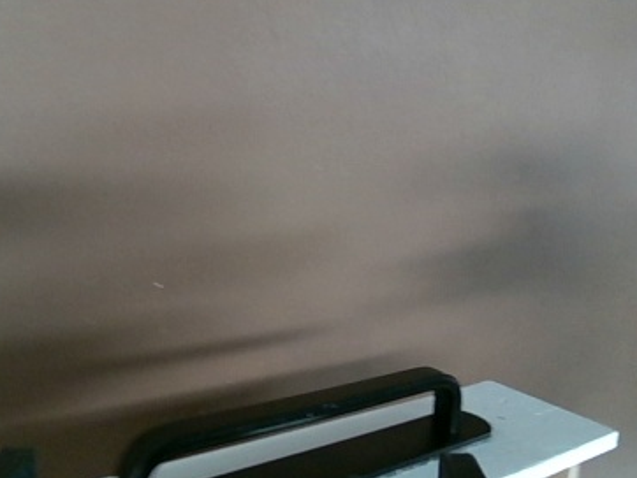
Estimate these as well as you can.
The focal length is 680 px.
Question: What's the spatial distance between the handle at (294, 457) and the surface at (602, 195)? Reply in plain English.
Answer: Between the handle at (294, 457) and the surface at (602, 195), the distance is 0.479 meters.

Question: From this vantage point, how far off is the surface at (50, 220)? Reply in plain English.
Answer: The surface at (50, 220) appears at a camera distance of 0.339 meters.

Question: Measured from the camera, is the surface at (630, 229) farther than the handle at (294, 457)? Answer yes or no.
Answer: Yes.

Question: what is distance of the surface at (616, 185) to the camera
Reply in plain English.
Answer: The camera sees the surface at (616, 185) at a depth of 0.679 meters.

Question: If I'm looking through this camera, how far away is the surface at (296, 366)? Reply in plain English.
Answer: From the look of it, the surface at (296, 366) is 0.463 meters from the camera.

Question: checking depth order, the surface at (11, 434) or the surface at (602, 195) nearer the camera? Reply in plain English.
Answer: Between the surface at (11, 434) and the surface at (602, 195), the one more in the foreground is the surface at (11, 434).

